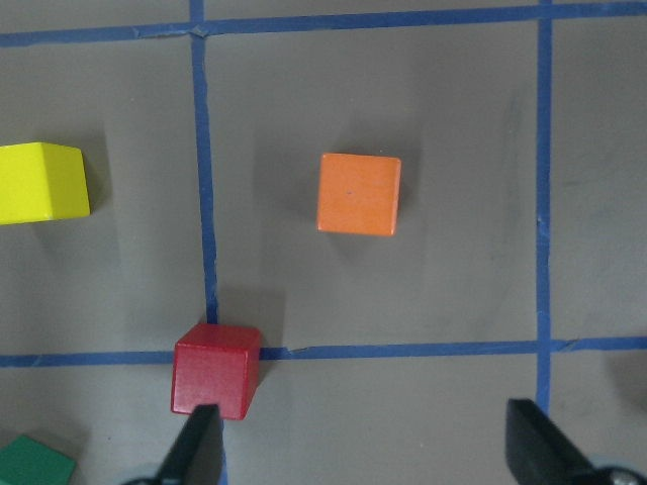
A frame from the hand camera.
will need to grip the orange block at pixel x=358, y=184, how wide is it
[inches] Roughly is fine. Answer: 2 inches
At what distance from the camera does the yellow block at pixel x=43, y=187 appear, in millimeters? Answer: 295 millimeters
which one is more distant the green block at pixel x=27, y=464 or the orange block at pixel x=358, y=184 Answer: The green block
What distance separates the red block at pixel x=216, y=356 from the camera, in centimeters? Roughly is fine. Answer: 30 centimeters
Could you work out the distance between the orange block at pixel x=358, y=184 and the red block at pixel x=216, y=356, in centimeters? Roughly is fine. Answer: 14 centimeters
